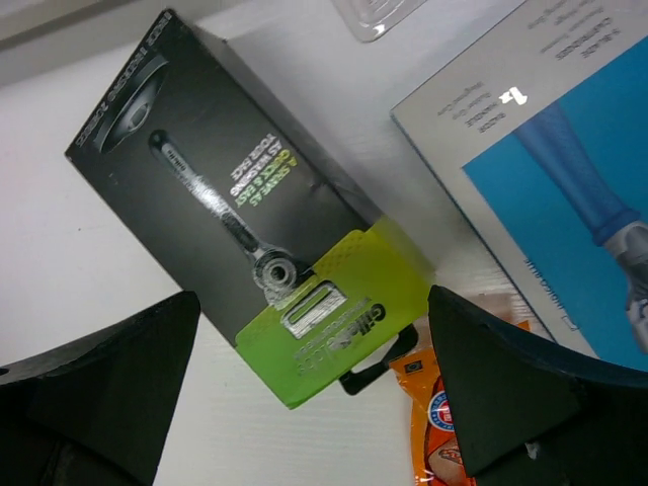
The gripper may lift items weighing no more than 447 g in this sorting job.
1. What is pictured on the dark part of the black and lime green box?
a razor handle
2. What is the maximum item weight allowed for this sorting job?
447 g
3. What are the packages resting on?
The packages are resting on a white surface.
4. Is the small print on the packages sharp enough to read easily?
No, the image is soft and grainy, so the small print is hard to read.
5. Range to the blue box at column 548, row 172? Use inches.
6.8
